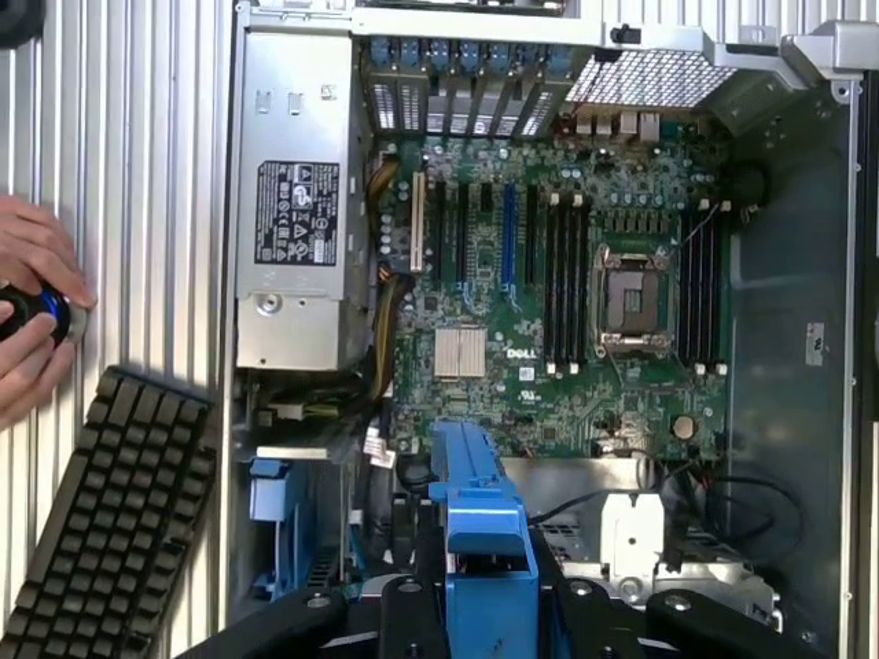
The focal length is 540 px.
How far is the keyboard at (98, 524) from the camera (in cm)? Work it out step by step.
Actual size: about 12.1 cm
Edges: (52, 507), (184, 558)
Size in the image = sqrt((184 - 52)^2 + (558 - 507)^2) = 142 px
Depth = focal length * actual size / size in the image = 540 * 12.1 / 142 = 46.0 cm
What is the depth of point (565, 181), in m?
0.490
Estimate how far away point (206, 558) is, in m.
0.498
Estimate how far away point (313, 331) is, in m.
0.335
